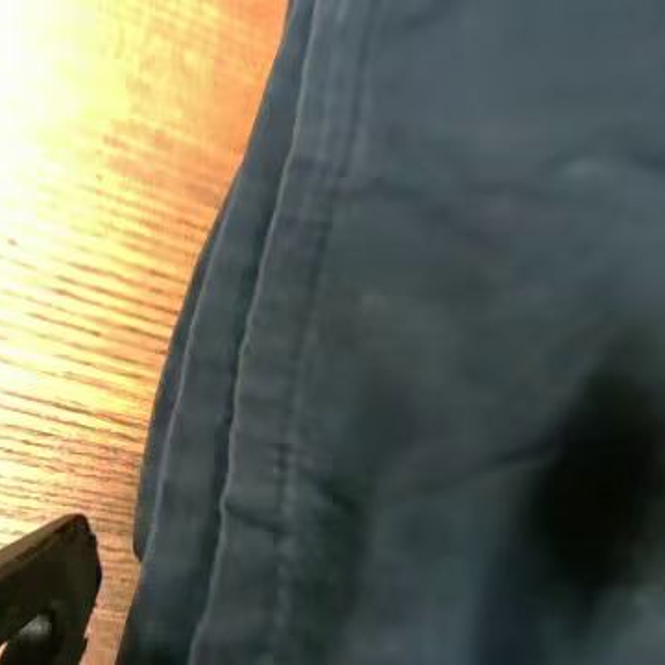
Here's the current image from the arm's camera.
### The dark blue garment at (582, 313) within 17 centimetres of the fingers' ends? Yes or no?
Yes.

